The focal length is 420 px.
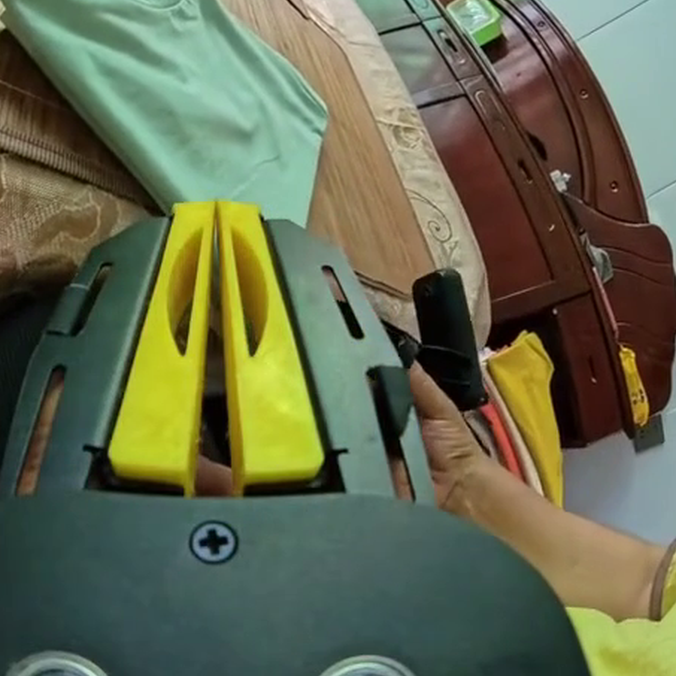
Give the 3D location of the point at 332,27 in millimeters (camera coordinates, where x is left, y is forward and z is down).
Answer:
(-58, 1807, -1584)

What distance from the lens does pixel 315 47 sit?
1418 millimetres

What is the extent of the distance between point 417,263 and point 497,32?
194.9cm

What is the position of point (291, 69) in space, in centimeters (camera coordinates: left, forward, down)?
(8.8, 90.7, -66.6)

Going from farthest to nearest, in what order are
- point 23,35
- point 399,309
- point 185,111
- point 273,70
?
point 399,309 > point 273,70 > point 185,111 > point 23,35

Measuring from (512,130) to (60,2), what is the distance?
2.218 m

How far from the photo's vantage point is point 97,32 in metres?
0.363

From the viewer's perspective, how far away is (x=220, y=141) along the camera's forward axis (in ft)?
1.896

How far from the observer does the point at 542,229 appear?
192.0cm

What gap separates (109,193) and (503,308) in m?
1.803

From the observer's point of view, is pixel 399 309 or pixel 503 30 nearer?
pixel 399 309

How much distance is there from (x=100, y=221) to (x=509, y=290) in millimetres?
1838

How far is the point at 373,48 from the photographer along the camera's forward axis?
2040 mm

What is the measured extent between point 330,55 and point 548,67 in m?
1.512

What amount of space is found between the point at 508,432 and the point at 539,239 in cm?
94.2

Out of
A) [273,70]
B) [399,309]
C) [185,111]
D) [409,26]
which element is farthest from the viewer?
[409,26]

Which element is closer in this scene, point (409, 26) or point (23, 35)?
point (23, 35)

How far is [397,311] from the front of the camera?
3.709 feet

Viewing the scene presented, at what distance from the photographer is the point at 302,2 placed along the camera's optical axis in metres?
1.558

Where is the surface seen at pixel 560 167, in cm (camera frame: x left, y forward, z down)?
(-130.0, 212.4, -83.6)

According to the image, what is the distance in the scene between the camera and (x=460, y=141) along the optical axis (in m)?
2.030

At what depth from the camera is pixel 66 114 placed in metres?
0.354

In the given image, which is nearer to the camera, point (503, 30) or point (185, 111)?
point (185, 111)
